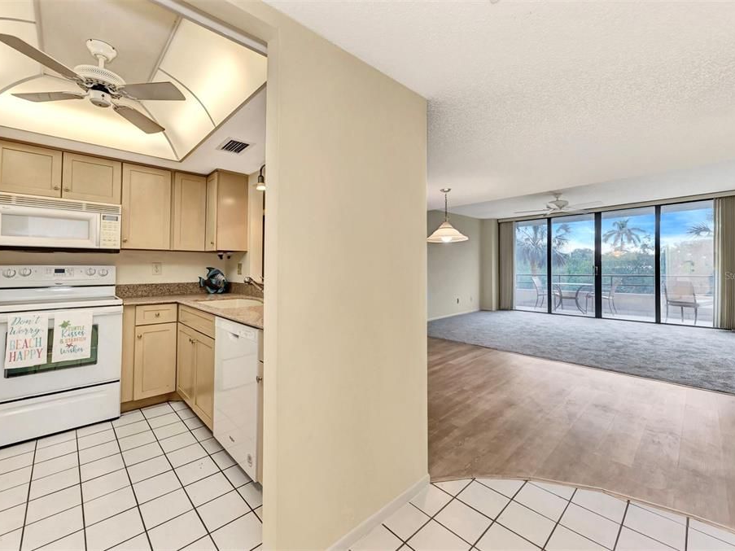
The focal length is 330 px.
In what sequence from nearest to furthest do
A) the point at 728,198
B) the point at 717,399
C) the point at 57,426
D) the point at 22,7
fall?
the point at 22,7, the point at 57,426, the point at 717,399, the point at 728,198

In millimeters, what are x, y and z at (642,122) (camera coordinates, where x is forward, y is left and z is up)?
(2418, -1919, 1072)

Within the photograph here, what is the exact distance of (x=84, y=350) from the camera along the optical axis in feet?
7.71

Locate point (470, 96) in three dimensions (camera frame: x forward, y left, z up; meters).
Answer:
(1.99, -0.60, 1.06)

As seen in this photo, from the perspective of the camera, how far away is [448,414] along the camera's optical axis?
9.15ft

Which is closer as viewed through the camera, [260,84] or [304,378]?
[304,378]

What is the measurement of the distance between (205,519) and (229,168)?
271 centimetres

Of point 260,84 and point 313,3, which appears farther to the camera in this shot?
point 260,84

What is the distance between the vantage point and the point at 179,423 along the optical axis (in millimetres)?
2537

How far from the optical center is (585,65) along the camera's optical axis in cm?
172

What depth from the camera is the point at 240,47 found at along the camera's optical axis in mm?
1714

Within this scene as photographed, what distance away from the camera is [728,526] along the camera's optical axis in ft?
5.43

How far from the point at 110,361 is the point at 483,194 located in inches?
190

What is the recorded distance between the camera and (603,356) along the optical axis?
4.46 meters

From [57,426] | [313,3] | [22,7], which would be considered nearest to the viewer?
[313,3]

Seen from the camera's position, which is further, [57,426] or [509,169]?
[509,169]

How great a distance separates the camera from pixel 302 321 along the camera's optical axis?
1.36 m

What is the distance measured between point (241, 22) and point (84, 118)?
2178 millimetres

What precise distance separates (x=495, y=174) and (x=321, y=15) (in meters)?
3.00

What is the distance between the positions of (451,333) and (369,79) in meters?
4.93

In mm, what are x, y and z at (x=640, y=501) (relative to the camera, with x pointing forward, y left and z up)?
(1815, -1428, -1189)

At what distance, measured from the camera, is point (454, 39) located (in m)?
1.46

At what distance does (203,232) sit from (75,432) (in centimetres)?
191
